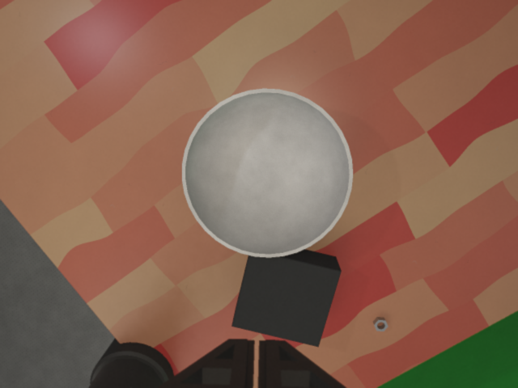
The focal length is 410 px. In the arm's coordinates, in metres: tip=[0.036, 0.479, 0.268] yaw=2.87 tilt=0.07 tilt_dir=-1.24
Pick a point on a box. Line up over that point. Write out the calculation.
Box: pixel (287, 296)
Going straight down, the gripper lands at: (273, 167)
Gap right in the picture: about 0.018 m
Gap up in the picture: about -0.120 m
Picture right, in the arm's axes = (cos(yaw), sin(yaw)) = (cos(2.87), sin(2.87)) = (-0.963, 0.268)
Picture up, in the arm's axes = (-sin(yaw), cos(yaw)) = (-0.268, -0.963)
Move = gap right * picture right + gap up * picture up = 0.018 * (-0.963, 0.268) + (-0.120) * (-0.268, -0.963) = (0.015, 0.120) m
Target = tip + move = (0.036, 0.479) + (0.015, 0.120) = (0.051, 0.599) m
Length of the move = sqrt(0.015^2 + 0.120^2) = 0.121 m
Lined up before the move (within 0.02 m)? 0.121 >= 0.02, so no
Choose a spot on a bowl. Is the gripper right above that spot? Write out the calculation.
Bowl: pixel (267, 173)
Going straight down, the gripper lands at: (273, 167)
Gap right in the picture: about -0.006 m
Gap up in the picture: about -0.006 m
Picture right, in the arm's axes = (cos(yaw), sin(yaw)) = (cos(2.87), sin(2.87)) = (-0.963, 0.268)
Picture up, in the arm's axes = (-sin(yaw), cos(yaw)) = (-0.268, -0.963)
Move = gap right * picture right + gap up * picture up = -0.006 * (-0.963, 0.268) + (-0.006) * (-0.268, -0.963) = (0.007, 0.004) m
Target = tip + move = (0.036, 0.479) + (0.007, 0.004) = (0.043, 0.483) m
Length of the move = sqrt(0.007^2 + 0.004^2) = 0.008 m
Lined up (within 0.02 m)? 0.008 < 0.02, so yes
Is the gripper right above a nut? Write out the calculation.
Nut: pixel (381, 326)
Going straight down, the gripper lands at: (273, 167)
Gap right in the picture: about 0.119 m
Gap up in the picture: about -0.168 m
Picture right, in the arm's axes = (cos(yaw), sin(yaw)) = (cos(2.87), sin(2.87)) = (-0.963, 0.268)
Picture up, in the arm's axes = (-sin(yaw), cos(yaw)) = (-0.268, -0.963)
Move = gap right * picture right + gap up * picture up = 0.119 * (-0.963, 0.268) + (-0.168) * (-0.268, -0.963) = (-0.070, 0.194) m
Target = tip + move = (0.036, 0.479) + (-0.070, 0.194) = (-0.034, 0.673) m
Length of the move = sqrt((-0.070)^2 + 0.194^2) = 0.206 m
Lined up (within 0.02 m)? 0.206 >= 0.02, so no
